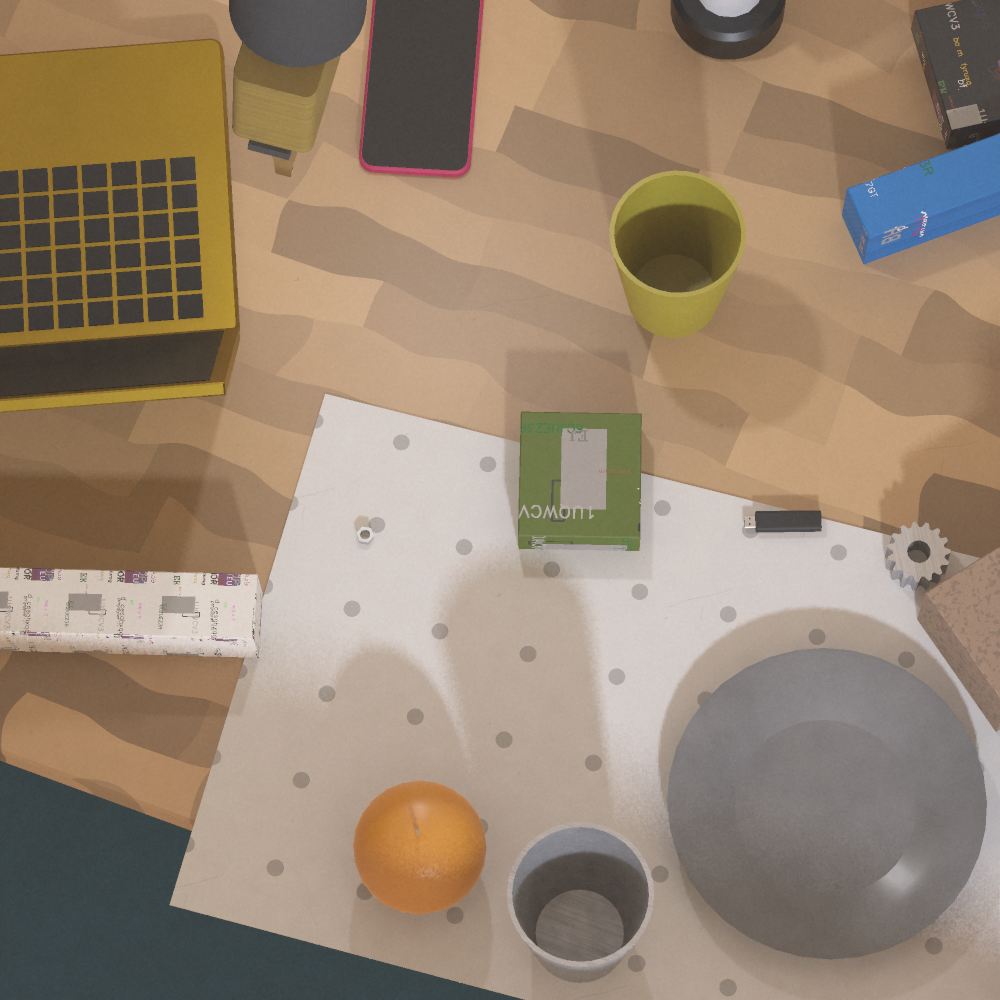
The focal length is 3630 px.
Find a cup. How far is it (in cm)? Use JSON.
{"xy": [580, 899], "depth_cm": 218.7}
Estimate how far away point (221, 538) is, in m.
2.268
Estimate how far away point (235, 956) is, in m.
2.798
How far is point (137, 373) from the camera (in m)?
2.163
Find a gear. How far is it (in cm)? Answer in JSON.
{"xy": [912, 568], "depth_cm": 223.3}
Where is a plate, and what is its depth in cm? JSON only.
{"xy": [827, 803], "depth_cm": 220.3}
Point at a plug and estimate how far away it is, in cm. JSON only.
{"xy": [785, 521], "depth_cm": 225.7}
